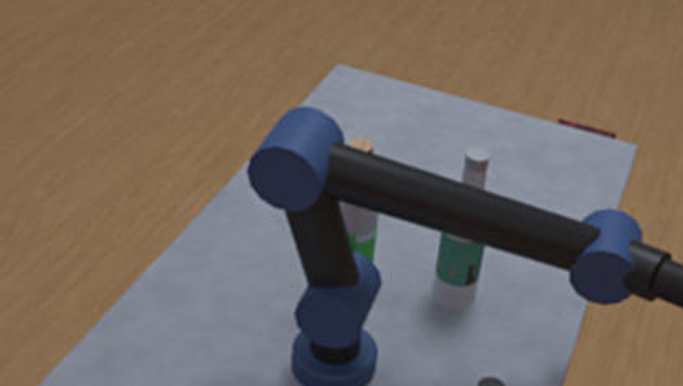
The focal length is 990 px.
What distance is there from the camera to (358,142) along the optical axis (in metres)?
1.213

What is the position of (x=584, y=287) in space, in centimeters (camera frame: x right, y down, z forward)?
(28.2, 11.0, 112.4)

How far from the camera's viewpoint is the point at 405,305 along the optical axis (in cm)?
132.0

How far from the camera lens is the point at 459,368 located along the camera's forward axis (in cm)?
123.0

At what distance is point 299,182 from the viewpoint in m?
1.024

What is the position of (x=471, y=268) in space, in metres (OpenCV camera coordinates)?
(0.169, 0.098, 1.281)

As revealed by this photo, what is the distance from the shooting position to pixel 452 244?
4.144 feet

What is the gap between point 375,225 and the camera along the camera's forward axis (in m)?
1.263

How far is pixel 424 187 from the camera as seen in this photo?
3.487 ft

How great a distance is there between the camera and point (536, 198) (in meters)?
1.543

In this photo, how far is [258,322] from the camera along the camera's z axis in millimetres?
1279
